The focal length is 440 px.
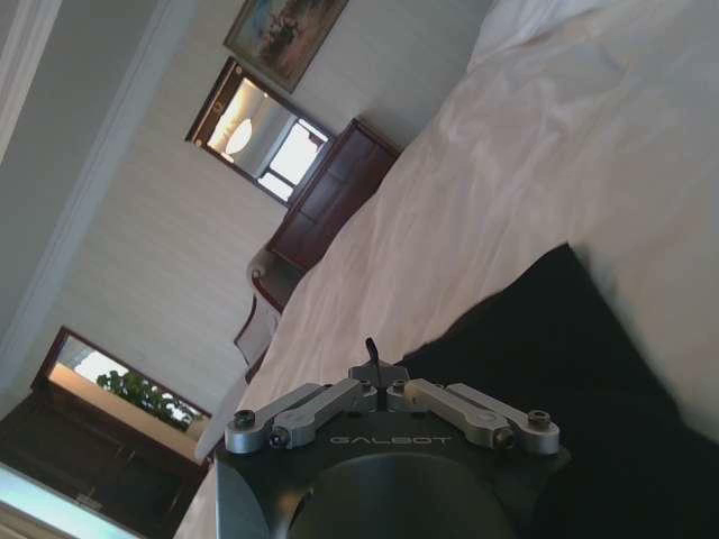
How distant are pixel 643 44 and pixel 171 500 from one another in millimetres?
5111

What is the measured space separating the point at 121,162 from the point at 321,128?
167.7 centimetres

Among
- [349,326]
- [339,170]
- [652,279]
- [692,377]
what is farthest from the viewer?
[339,170]

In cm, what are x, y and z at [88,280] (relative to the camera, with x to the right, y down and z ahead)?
(-243.3, 6.1, 399.2)

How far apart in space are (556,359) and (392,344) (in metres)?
0.26

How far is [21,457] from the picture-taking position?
153.61 inches

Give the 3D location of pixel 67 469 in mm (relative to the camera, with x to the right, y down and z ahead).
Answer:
(-2651, 1819, 4036)

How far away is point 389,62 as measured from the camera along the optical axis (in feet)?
10.49

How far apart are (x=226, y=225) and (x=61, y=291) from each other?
1.76m

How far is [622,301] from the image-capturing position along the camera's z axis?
25.5cm

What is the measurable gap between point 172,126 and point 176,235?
0.90m

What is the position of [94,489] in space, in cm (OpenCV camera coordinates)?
(-240.5, 199.9, 404.1)

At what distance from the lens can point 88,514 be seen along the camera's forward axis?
3.92 meters

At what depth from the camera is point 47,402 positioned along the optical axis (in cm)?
436.3

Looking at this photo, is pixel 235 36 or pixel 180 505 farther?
pixel 180 505

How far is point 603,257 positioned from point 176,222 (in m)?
3.86

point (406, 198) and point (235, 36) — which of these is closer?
point (406, 198)

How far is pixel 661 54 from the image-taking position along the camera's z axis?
349mm

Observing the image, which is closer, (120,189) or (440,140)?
(440,140)

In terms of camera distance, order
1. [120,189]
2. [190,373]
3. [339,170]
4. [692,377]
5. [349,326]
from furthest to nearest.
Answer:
1. [190,373]
2. [120,189]
3. [339,170]
4. [349,326]
5. [692,377]

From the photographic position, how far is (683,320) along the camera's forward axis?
214 millimetres

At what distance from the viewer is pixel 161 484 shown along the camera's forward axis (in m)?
4.42

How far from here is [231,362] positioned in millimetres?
4211
